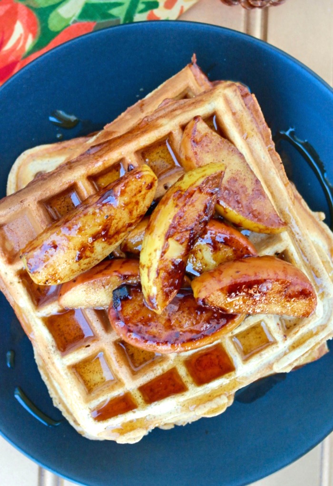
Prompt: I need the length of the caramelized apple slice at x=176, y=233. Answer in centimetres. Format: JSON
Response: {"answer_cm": 6.1}

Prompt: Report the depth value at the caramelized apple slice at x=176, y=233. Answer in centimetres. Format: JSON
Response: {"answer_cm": 25.9}

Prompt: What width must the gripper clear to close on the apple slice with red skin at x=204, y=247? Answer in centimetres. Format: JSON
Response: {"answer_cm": 2.3}

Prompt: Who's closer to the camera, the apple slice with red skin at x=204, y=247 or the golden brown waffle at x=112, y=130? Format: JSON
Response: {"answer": "apple slice with red skin"}

